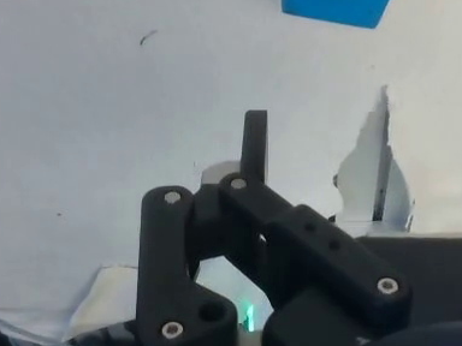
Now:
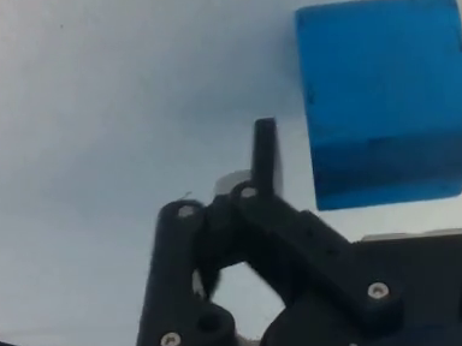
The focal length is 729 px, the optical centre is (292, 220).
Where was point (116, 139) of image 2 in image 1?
out of view
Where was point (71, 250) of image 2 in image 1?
[25, 74]
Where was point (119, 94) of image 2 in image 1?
out of view
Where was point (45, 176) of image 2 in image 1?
out of view
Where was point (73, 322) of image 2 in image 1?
out of view
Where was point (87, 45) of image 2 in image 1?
out of view
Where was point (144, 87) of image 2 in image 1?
out of view
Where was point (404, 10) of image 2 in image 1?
out of view
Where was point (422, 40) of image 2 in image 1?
out of view
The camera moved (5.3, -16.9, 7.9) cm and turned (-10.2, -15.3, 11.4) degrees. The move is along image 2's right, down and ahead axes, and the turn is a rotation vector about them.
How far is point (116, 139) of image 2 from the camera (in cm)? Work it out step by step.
Same point in image 1: out of view, so can't triangulate
Estimated depth ~ 29.1 cm
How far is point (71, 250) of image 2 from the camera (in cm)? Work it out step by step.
Same point in image 1: (25, 74)
Lens distortion: small
Corrected for the turn = (25, 74) rotated by (10.2, 15.3, -11.4) degrees = (187, -16)
Shift in y = -16 - 250 = -266 px
Pixels from centre = -16 - 220 = -236 px
Depth = (focal length * move down - pixels from centre * move ahead) / shift = (729 * (-16.9) - (-236) * 7.9) / (-266) = (-12320.1 - (-1864.4)) / (-266) = -10455.7 / (-266) = 39.3 cm
